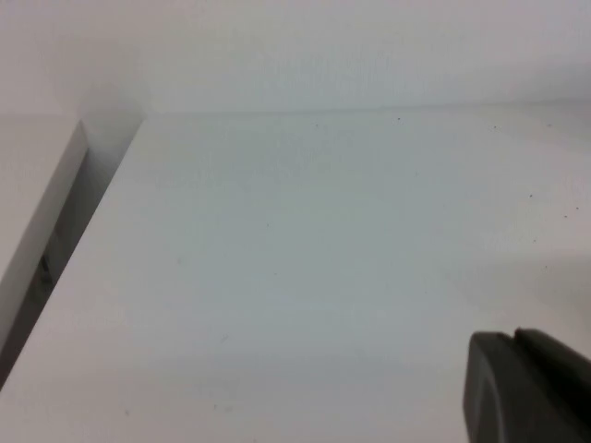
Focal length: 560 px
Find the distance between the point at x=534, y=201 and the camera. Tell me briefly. The distance between the lens and the point at x=534, y=201 is 46.1 centimeters.
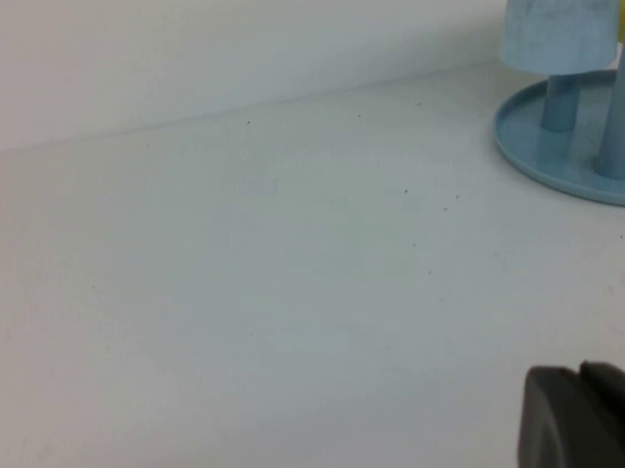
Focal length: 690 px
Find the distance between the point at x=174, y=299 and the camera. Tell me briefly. The distance between the lens and the point at x=174, y=299 is 40.9 centimeters.
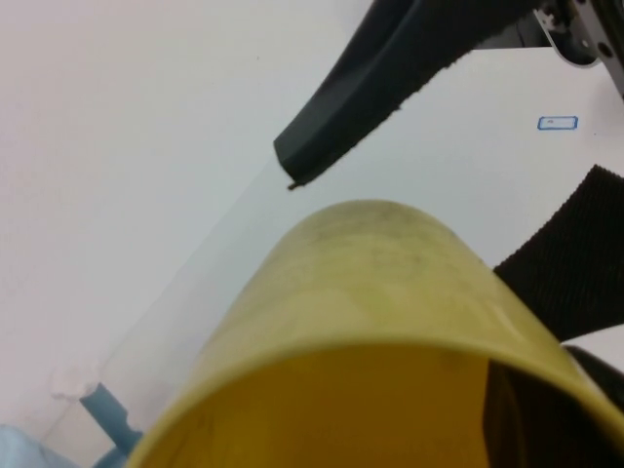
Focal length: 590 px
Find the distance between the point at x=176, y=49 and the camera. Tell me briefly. The distance between the lens and the point at x=176, y=49 is 61.8 centimeters.
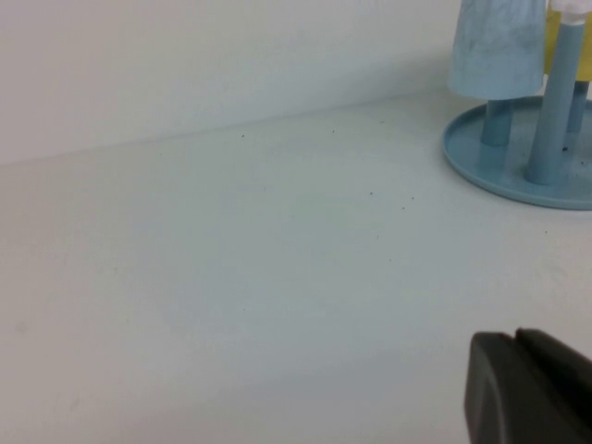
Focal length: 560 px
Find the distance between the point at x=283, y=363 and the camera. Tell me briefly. The distance between the lens and the point at x=283, y=363 is 33.9 centimeters.
